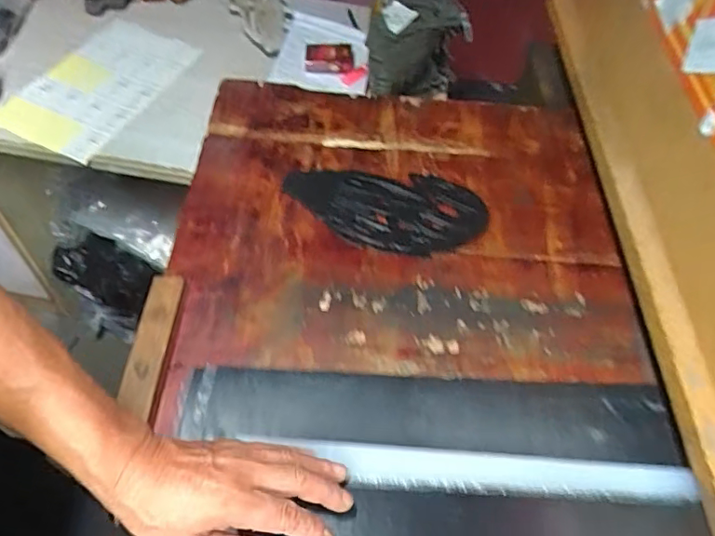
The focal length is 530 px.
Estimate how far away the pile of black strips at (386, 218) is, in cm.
68.2
